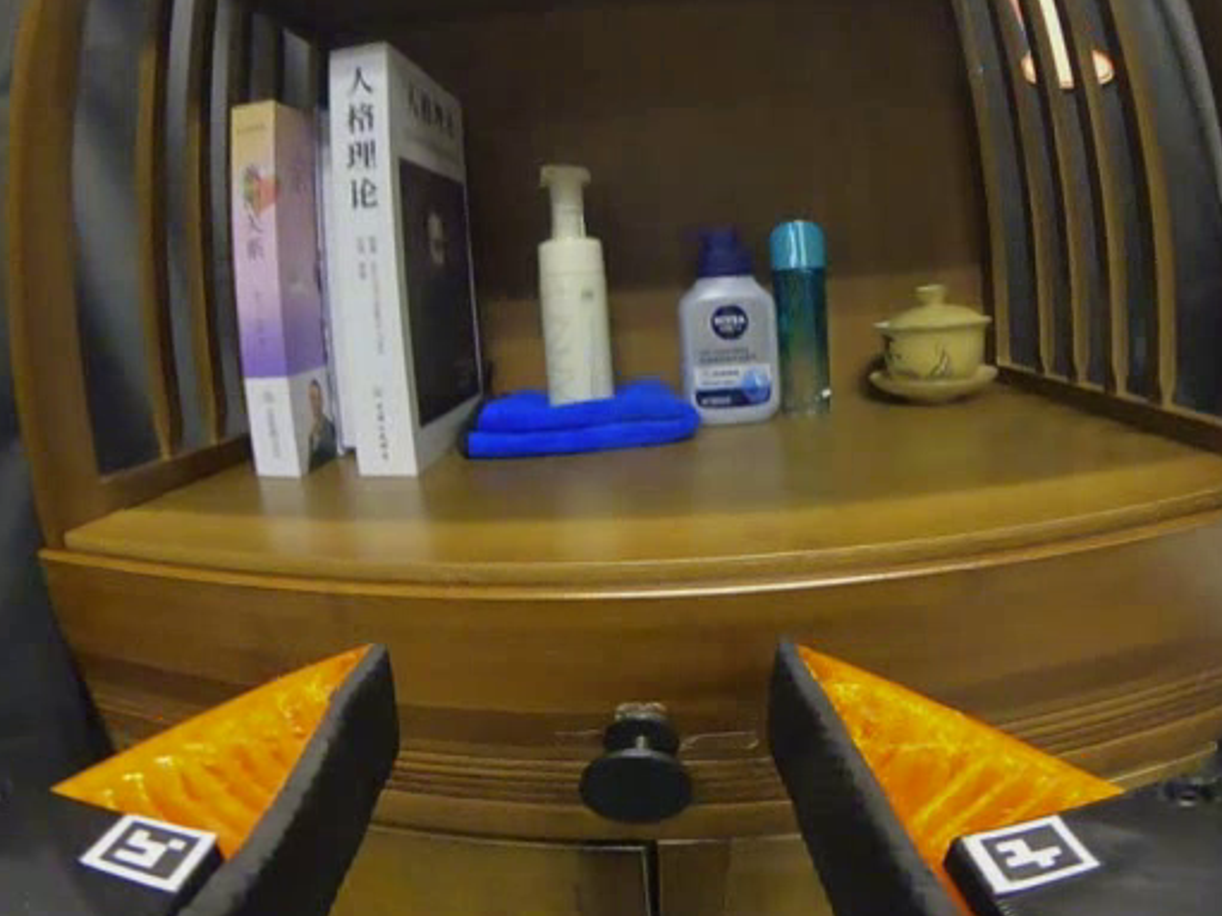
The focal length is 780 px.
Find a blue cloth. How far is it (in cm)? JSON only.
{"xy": [642, 417], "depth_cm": 44.5}
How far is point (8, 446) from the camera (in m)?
0.672
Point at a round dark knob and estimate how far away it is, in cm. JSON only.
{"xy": [632, 780], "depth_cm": 20.8}
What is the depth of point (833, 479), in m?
0.343
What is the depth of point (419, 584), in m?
0.259
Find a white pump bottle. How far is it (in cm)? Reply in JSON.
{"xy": [577, 345], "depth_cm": 49.8}
